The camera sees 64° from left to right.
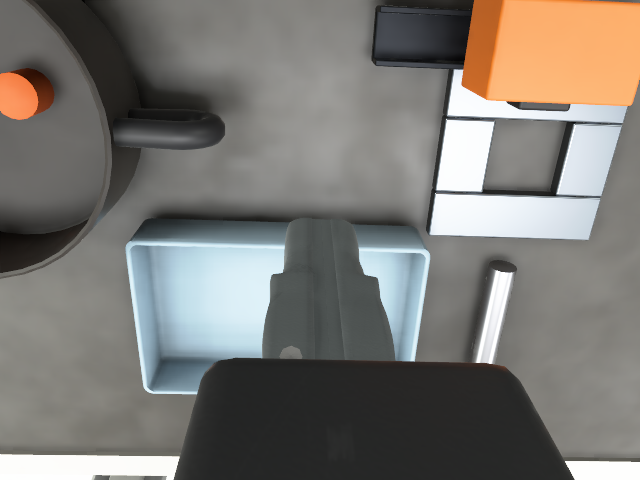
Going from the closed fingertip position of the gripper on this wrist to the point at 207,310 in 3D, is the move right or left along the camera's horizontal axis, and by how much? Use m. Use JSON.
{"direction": "left", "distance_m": 0.096}

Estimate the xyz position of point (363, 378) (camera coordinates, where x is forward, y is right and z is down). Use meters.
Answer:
(0.048, 0.004, 0.013)

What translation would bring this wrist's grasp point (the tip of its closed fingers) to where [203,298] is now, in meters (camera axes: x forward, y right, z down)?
(0.261, -0.098, 0.049)

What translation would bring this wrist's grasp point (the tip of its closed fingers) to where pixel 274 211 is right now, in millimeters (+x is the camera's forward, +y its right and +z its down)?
(233, -36, -23)

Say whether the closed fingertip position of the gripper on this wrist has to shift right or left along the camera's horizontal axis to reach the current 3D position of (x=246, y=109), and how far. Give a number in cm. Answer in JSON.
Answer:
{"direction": "left", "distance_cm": 5.3}

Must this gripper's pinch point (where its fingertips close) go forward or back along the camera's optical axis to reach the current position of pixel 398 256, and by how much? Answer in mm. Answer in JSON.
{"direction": "forward", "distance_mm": 249}

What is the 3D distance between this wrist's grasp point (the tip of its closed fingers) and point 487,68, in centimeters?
16.1

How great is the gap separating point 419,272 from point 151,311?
8.64 inches

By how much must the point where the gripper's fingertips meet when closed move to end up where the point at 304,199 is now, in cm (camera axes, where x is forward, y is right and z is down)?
(23.0, -1.2, -3.2)

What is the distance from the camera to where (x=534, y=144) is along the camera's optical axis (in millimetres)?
384

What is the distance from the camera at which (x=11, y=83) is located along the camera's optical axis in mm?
326

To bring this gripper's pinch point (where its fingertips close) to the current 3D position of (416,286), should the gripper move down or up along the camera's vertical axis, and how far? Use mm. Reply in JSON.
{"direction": "down", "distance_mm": 36}

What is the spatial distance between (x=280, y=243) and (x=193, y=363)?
0.160m

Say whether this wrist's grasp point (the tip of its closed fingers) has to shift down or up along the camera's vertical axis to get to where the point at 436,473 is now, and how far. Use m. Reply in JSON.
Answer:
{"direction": "down", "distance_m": 0.017}

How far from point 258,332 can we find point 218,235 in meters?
0.112

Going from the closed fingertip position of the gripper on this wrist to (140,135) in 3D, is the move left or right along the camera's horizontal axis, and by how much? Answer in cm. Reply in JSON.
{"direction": "left", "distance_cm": 10.8}

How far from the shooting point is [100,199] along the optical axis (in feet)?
1.048

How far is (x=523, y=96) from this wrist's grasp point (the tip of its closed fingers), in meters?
0.166

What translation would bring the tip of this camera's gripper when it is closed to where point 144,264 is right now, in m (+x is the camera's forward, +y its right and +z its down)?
(0.229, -0.137, 0.018)

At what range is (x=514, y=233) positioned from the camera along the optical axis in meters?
0.402
